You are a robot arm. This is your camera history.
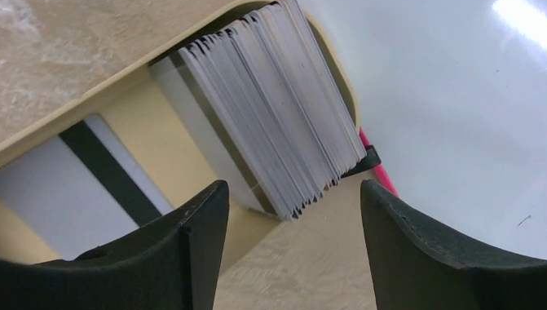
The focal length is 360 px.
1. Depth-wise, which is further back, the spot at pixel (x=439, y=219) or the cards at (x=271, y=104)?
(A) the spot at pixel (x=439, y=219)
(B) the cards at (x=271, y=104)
(A)
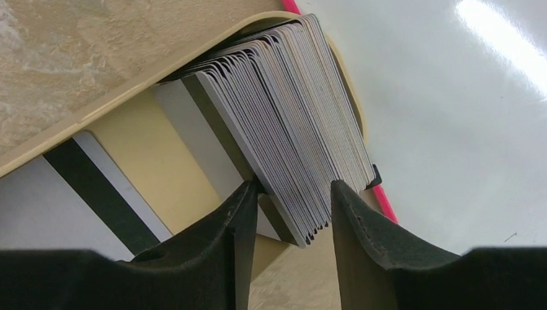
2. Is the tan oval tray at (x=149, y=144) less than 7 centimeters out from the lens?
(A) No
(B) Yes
(A)
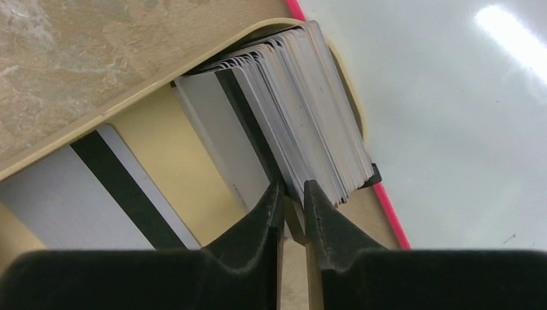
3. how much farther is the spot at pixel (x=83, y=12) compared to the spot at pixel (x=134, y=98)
2.4 centimeters
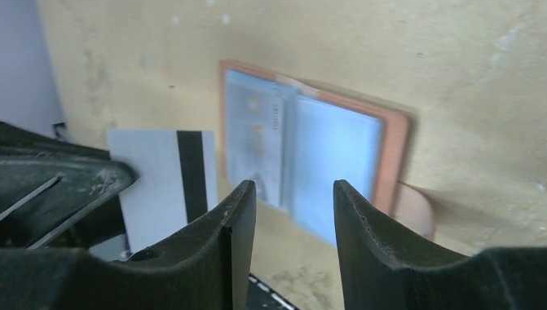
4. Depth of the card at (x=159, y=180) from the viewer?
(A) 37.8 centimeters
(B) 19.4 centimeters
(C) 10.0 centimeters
(B)
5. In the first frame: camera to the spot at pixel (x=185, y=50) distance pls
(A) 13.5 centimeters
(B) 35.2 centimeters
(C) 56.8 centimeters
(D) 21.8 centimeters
(A)
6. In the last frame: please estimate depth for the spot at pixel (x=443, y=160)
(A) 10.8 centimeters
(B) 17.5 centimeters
(B)
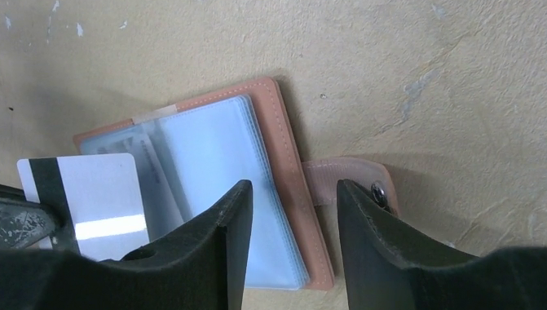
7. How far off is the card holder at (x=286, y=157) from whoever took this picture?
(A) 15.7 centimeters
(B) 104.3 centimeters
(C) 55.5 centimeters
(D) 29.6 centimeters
(A)
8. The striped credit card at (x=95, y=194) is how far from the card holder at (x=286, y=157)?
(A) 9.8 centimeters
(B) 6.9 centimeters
(A)
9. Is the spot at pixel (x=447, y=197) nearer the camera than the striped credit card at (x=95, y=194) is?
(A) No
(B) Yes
(B)
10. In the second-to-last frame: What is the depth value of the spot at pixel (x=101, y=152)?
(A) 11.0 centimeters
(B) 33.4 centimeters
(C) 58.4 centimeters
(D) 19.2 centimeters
(D)
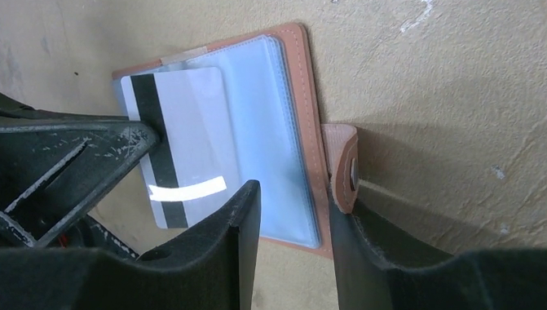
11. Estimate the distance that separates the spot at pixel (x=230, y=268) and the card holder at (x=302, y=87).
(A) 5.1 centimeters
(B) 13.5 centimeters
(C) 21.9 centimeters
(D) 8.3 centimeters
(D)
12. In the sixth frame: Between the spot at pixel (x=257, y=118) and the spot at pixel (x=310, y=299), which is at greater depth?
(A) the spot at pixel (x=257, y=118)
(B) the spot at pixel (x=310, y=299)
(B)
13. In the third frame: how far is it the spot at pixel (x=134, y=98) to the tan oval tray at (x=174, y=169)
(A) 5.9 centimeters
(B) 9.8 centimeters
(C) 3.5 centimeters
(A)
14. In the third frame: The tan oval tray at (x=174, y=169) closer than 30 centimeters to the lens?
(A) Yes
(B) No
(A)
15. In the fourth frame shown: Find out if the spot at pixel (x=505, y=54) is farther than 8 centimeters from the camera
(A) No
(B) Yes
(B)
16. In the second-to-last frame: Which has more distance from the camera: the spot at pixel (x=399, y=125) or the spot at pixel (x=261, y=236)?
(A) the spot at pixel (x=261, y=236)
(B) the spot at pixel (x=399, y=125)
(A)
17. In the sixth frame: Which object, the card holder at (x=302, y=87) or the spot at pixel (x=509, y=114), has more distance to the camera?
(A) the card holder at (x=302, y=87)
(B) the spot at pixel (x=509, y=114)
(A)
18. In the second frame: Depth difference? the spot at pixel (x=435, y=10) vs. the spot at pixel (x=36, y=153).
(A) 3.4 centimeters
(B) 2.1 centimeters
(A)
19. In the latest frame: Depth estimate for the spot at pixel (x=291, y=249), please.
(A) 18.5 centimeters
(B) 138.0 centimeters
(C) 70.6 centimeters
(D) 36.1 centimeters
(A)
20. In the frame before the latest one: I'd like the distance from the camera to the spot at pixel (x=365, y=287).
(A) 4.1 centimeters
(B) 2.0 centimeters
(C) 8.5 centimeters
(C)
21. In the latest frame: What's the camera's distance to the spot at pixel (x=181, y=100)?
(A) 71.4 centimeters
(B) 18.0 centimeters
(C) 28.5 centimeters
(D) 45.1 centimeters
(B)
